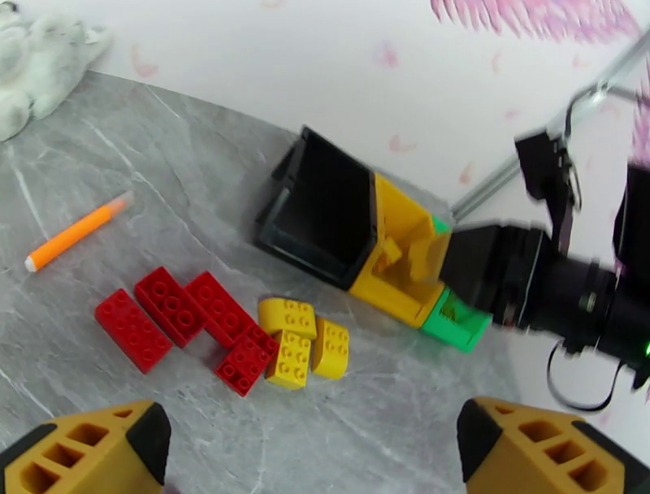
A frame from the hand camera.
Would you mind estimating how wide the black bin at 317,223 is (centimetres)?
12.4 cm wide.
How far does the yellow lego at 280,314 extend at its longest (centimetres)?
Roughly 5.7 cm at its longest.
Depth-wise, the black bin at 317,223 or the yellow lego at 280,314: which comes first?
The yellow lego is closest.
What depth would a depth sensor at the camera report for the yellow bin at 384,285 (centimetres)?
The camera is 39.4 cm from the yellow bin at 384,285.
